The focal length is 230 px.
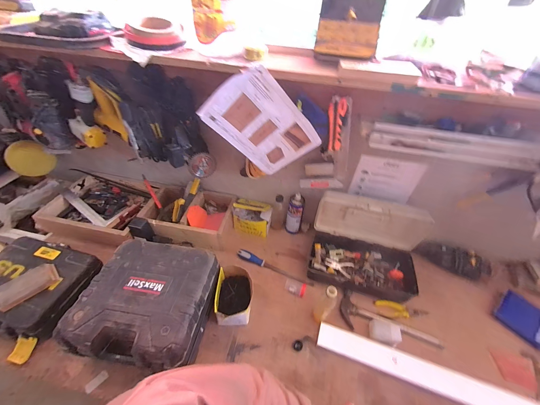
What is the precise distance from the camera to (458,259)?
2.882ft

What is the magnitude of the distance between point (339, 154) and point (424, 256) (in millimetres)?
576

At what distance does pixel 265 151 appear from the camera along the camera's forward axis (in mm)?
703

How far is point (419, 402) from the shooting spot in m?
0.608

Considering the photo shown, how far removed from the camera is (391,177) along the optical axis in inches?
32.19

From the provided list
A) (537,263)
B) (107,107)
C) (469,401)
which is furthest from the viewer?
(537,263)

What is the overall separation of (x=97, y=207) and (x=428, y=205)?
1396 mm

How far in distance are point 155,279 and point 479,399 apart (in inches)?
37.01

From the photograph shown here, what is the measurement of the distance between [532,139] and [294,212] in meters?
0.683

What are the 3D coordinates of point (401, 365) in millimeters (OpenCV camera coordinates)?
(377, 467, 661)

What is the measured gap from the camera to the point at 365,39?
55.1 cm

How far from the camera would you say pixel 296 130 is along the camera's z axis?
64.0 cm

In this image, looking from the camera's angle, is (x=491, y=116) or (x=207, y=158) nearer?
(x=491, y=116)

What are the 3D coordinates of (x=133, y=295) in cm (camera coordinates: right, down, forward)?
(-37.0, 25.3, 62.8)

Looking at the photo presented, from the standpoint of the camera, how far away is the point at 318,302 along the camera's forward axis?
2.597ft

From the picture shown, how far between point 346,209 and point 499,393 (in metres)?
0.645

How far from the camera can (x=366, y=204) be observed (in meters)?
0.791

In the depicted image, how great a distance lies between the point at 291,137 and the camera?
65.8cm

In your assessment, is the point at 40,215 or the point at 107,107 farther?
the point at 40,215

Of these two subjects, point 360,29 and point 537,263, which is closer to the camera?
point 360,29

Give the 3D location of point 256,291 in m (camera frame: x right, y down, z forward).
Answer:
(-0.050, 0.321, 0.835)

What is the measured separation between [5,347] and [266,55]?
122.3cm

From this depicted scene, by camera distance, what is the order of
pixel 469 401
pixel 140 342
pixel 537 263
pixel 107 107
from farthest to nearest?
pixel 537 263
pixel 107 107
pixel 469 401
pixel 140 342
